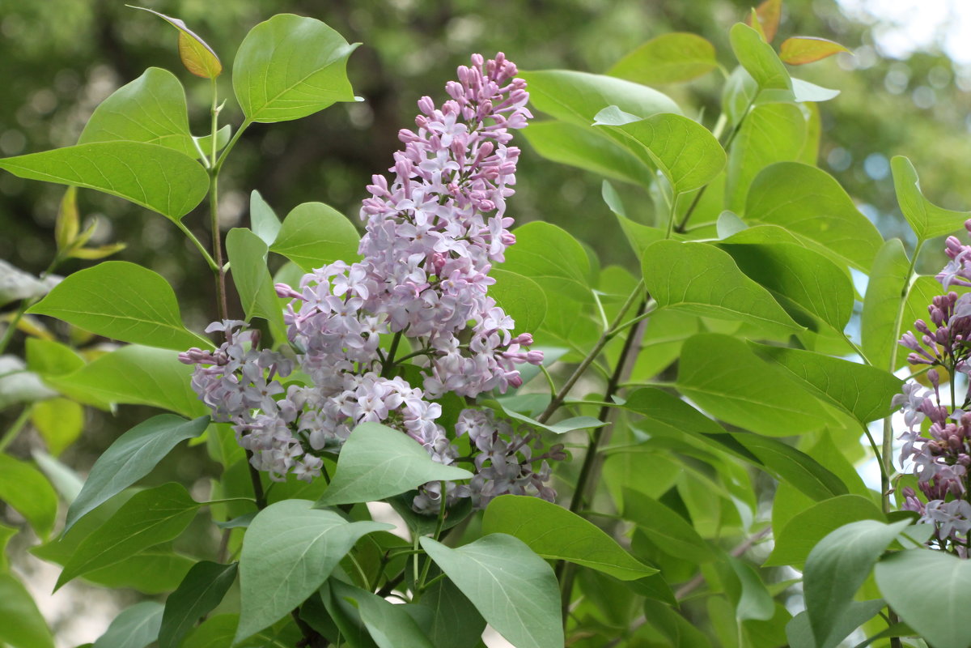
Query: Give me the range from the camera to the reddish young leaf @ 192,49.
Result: Depth: 0.501 metres.
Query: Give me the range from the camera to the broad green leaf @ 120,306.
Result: Depth: 0.490 metres.
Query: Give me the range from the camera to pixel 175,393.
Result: Depth: 0.548 metres.
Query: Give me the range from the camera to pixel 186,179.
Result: Depth: 0.481 metres.
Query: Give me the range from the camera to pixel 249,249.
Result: Depth: 0.457 metres.
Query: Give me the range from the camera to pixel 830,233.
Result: Depth: 0.555 metres.
